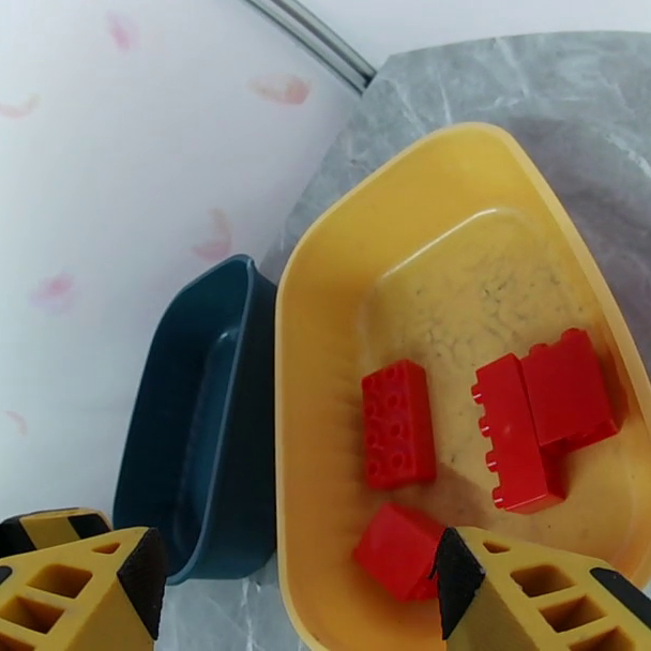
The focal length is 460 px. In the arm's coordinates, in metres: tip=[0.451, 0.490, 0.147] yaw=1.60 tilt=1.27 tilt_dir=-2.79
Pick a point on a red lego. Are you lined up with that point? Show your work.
Red lego: at (565, 384)
Spot straight below the gripper: (509, 563)
Error right in the picture ≈ 0.049 m
Error up in the picture ≈ 0.058 m
Picture right, in the arm's axes = (cos(yaw), sin(yaw)) = (cos(1.60), sin(1.60)) = (-0.029, 1.000)
Picture up, in the arm's axes = (-sin(yaw), cos(yaw)) = (-1.000, -0.029)
Move = error right × picture right + error up × picture up = 0.049 × (-0.029, 1.000) + 0.058 × (-1.000, -0.029) = (-0.059, 0.047) m
Goal = tip + move = (0.451, 0.490) + (-0.059, 0.047) = (0.392, 0.537) m
Length of the move = √((-0.059)² + 0.047²) = 0.075 m
Lined up (within 0.02 m)? 0.075 ≥ 0.02, so no
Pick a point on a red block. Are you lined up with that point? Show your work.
Red block: at (396, 408)
Spot straight below the gripper: (509, 563)
Error right in the picture ≈ -0.039 m
Error up in the picture ≈ 0.089 m
Picture right, in the arm's axes = (cos(yaw), sin(yaw)) = (cos(1.60), sin(1.60)) = (-0.029, 1.000)
Picture up, in the arm's axes = (-sin(yaw), cos(yaw)) = (-1.000, -0.029)
Move = error right × picture right + error up × picture up = -0.039 × (-0.029, 1.000) + 0.089 × (-1.000, -0.029) = (-0.088, -0.042) m
Goal = tip + move = (0.451, 0.490) + (-0.088, -0.042) = (0.363, 0.448) m
Length of the move = √((-0.088)² + (-0.042)²) = 0.098 m
Lined up (within 0.02 m)? 0.098 ≥ 0.02, so no
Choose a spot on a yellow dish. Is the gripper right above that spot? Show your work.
Yellow dish: at (452, 262)
Spot straight below the gripper: (509, 563)
Error right in the picture ≈ 0.007 m (measured in the arm's xy plane; from this camera angle, the point appears left of the landing spot)
Error up in the picture ≈ 0.173 m
Picture right, in the arm's axes = (cos(yaw), sin(yaw)) = (cos(1.60), sin(1.60)) = (-0.029, 1.000)
Picture up, in the arm's axes = (-sin(yaw), cos(yaw)) = (-1.000, -0.029)
Move = error right × picture right + error up × picture up = 0.007 × (-0.029, 1.000) + 0.173 × (-1.000, -0.029) = (-0.173, 0.002) m
Goal = tip + move = (0.451, 0.490) + (-0.173, 0.002) = (0.278, 0.492) m
Length of the move = √((-0.173)² + 0.002²) = 0.173 m
Lined up (within 0.02 m)? 0.173 ≥ 0.02, so no
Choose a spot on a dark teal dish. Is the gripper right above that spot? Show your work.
Dark teal dish: at (199, 455)
Spot straight below the gripper: (509, 563)
Error right in the picture ≈ -0.258 m
Error up in the picture ≈ 0.131 m
Picture right, in the arm's axes = (cos(yaw), sin(yaw)) = (cos(1.60), sin(1.60)) = (-0.029, 1.000)
Picture up, in the arm's axes = (-sin(yaw), cos(yaw)) = (-1.000, -0.029)
Move = error right × picture right + error up × picture up = -0.258 × (-0.029, 1.000) + 0.131 × (-1.000, -0.029) = (-0.124, -0.262) m
Goal = tip + move = (0.451, 0.490) + (-0.124, -0.262) = (0.327, 0.228) m
Length of the move = √((-0.124)² + (-0.262)²) = 0.290 m
Lined up (within 0.02 m)? 0.290 ≥ 0.02, so no
